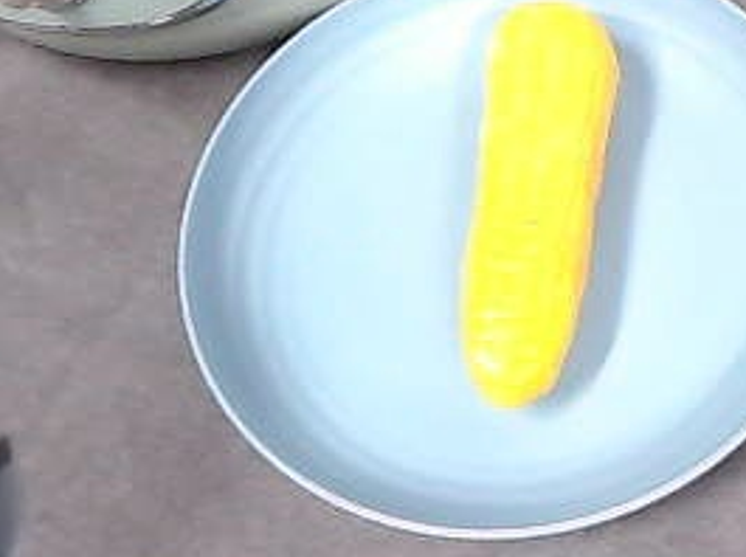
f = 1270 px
<question>For this image, determine the depth of the corn seen at (539, 201). Use centimeters. Just the number.</question>
<answer>36.0</answer>
<question>Tell me if the corn seen at (539, 201) is wider than 6 cm.</question>
<answer>No</answer>
